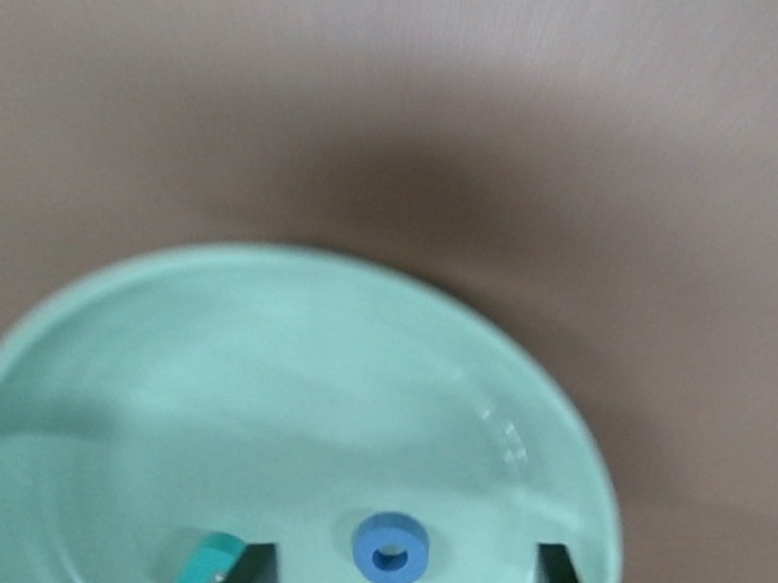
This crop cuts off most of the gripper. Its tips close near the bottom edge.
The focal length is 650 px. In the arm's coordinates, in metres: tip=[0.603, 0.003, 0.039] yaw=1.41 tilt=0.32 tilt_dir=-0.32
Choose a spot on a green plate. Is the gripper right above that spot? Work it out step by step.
Green plate: at (241, 372)
Spot straight below the gripper: (421, 467)
Error right in the picture ≈ -0.052 m
Error up in the picture ≈ 0.033 m
Picture right, in the arm's axes = (cos(yaw), sin(yaw)) = (cos(1.41), sin(1.41)) = (0.160, 0.987)
Picture up, in the arm's axes = (-sin(yaw), cos(yaw)) = (-0.987, 0.160)
Move = error right × picture right + error up × picture up = -0.052 × (0.160, 0.987) + 0.033 × (-0.987, 0.160) = (-0.041, -0.046) m
Goal = tip + move = (0.603, 0.003) + (-0.041, -0.046) = (0.562, -0.043) m
Length of the move = √((-0.041)² + (-0.046)²) = 0.062 m
Lined up (within 0.02 m)? 0.062 ≥ 0.02, so no
